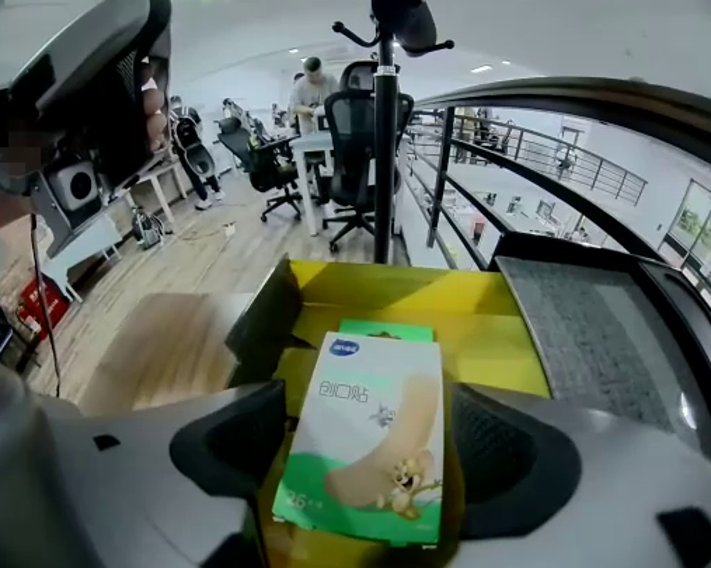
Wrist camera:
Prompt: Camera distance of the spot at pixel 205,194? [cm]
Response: 267.3cm.

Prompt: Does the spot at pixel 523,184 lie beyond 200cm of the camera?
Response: Yep.

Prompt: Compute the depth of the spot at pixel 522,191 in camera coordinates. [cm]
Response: 355.3cm.

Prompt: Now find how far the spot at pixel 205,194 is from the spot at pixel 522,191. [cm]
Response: 582.4cm.

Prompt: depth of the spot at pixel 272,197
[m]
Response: 2.659m.

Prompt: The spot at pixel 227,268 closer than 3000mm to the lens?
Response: Yep.

